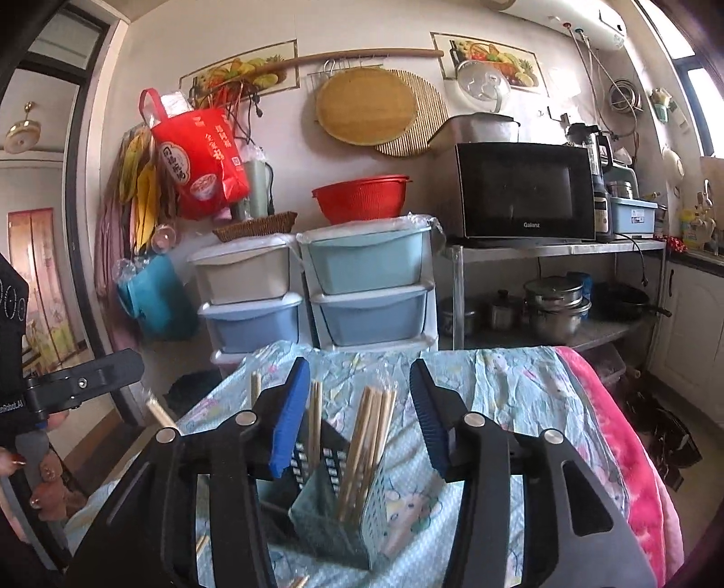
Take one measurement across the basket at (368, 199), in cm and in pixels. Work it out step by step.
Actual span ≈ 24.7 cm
Edge pixels: (318, 204), (405, 194)
Span in the image = √((405 - 318)² + (204 - 194)²) = 88 px
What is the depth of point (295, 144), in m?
0.92
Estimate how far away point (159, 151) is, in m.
0.65
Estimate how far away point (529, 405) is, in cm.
36.7
